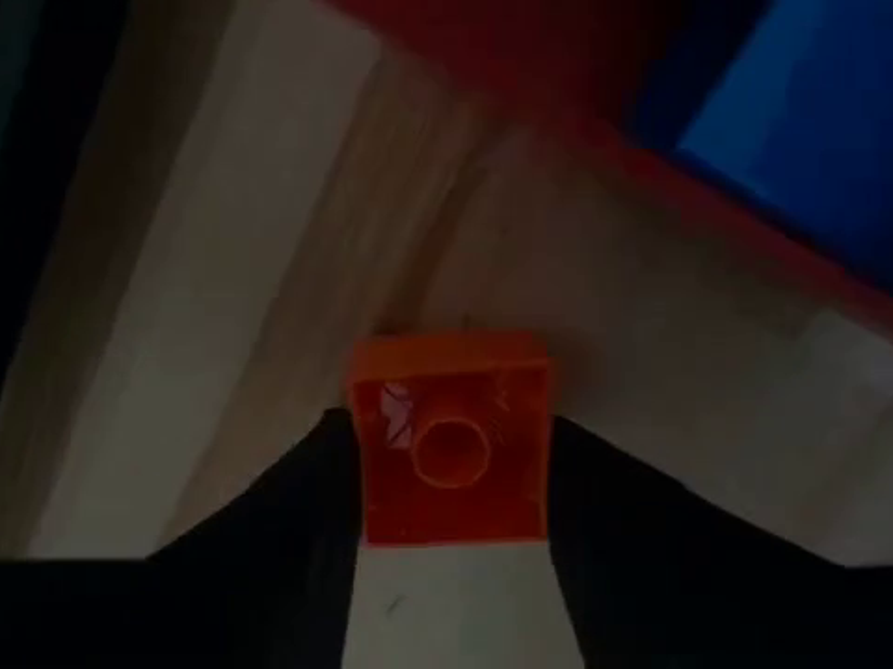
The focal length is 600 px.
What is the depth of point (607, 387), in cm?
11.4
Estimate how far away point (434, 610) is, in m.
0.131
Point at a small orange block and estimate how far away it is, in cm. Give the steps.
Position in the image: (449, 437)
Opposite edges: (448, 333), (455, 543)
Span in pixels = √((455 - 448)² + (543 - 333)²) = 210 px
Actual span ≈ 3.5 cm
Distance = focal length × actual span / span in pixels = 600 × 3.5 / 210 = 10.0 cm
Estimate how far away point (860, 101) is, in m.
0.067
